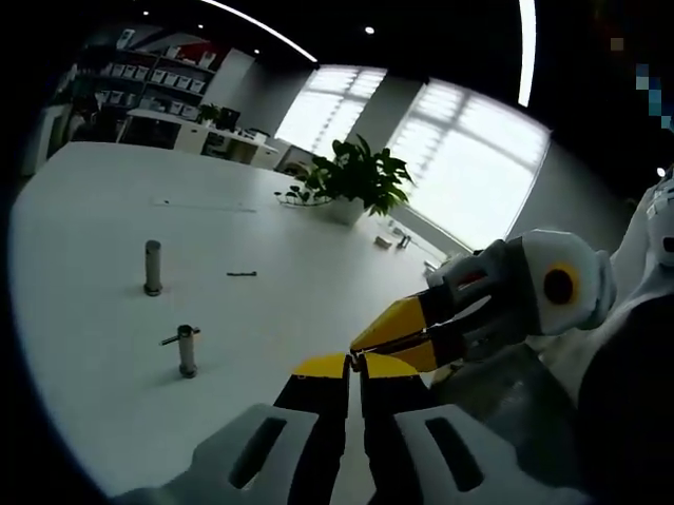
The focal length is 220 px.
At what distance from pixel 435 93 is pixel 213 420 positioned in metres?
3.338

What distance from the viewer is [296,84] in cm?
361.0

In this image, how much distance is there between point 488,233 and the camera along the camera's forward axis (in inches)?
78.00

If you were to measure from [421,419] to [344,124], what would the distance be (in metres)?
3.548

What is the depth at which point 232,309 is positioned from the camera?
26.3cm

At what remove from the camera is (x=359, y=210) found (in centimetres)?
88.4

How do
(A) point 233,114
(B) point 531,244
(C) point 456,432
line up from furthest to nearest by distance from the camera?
1. (A) point 233,114
2. (B) point 531,244
3. (C) point 456,432

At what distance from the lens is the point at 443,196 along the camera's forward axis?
224.0 cm

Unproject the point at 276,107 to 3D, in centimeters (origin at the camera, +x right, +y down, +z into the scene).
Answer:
(-131.6, -306.4, 387.4)

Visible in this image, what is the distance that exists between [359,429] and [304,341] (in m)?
0.136

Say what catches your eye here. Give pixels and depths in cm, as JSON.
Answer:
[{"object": "potted plant", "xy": [358, 178], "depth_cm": 83.5}]

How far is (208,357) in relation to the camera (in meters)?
0.184

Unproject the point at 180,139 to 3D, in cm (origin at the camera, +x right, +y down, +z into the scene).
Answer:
(-190.0, -135.1, 194.2)

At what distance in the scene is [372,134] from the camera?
2629 millimetres

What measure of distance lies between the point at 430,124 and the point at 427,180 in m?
0.767

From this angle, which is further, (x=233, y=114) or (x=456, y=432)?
(x=233, y=114)

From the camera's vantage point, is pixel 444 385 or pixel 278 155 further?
pixel 278 155

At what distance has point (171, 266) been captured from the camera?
25.8 cm
